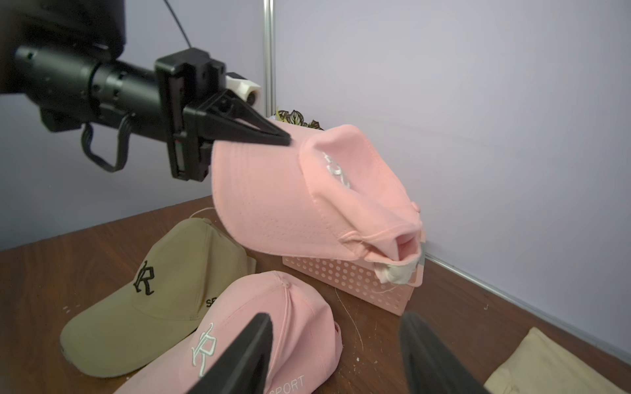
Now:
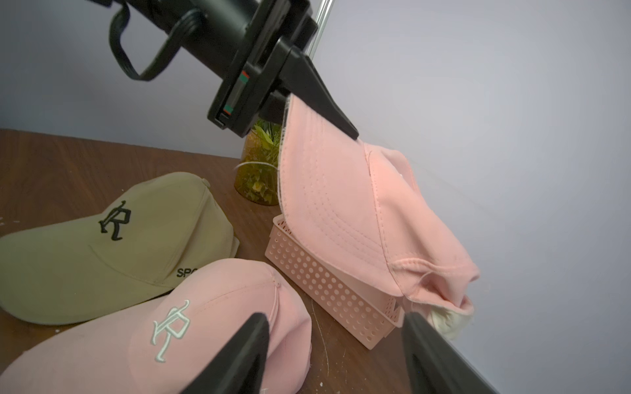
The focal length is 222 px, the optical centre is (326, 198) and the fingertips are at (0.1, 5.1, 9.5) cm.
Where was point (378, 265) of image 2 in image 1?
[329, 243]
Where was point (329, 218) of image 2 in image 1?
[271, 225]
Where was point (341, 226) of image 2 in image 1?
[284, 226]
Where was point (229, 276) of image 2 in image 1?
[241, 292]
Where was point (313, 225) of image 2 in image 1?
[259, 235]
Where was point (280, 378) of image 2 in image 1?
[313, 364]
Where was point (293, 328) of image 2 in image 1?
[312, 318]
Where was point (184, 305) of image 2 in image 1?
[210, 328]
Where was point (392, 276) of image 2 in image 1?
[346, 246]
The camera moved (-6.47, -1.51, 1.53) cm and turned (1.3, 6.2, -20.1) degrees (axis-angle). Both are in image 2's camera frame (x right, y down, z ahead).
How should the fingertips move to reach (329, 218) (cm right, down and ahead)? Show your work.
Same point in image 1: (271, 225)
Lens distortion: small
Without the rotation = (271, 225) rotated by (-1.3, -6.2, 20.1) degrees = (238, 205)
Disparity in x = 238 - 329 = -91 px
Pixels from centre = 238 - 326 = -88 px
Depth = (focal length × move right - pixels from centre × move ahead) / disparity = (222 × (-6.47) - (-88) × 1.53) / (-91) = (-1436.34 - (-134.64)) / (-91) = -1301.7 / (-91) = 14.3 cm
Right of the camera = (x - centre x) × depth / focal length = (329 - 326) × 14.3 / 222 = 0.2 cm
Down from the camera = (y - centre y) × depth / focal length = (218 - 198) × 14.3 / 222 = 1.3 cm
From the fingertips = (right, down, depth) - fingertips = (0.2, 1.3, 14.3) - (0.1, 5.1, 9.5) = (0.1, -3.8, 4.8) cm
Between the fingers? no
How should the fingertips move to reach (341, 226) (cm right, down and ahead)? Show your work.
Same point in image 1: (284, 226)
Lens distortion: small
Without the rotation = (284, 226) rotated by (-1.3, -6.2, 20.1) degrees = (251, 211)
Disparity in x = 251 - 341 = -90 px
Pixels from centre = 251 - 326 = -75 px
Depth = (focal length × move right - pixels from centre × move ahead) / disparity = (222 × (-6.47) - (-75) × 1.53) / (-90) = (-1436.34 - (-114.75)) / (-90) = -1321.59 / (-90) = 14.7 cm
Right of the camera ≈ 1.0 cm
Down from the camera ≈ 1.7 cm
From the fingertips = (right, down, depth) - fingertips = (1.0, 1.7, 14.7) - (0.1, 5.1, 9.5) = (0.9, -3.4, 5.2) cm
Between the fingers? no
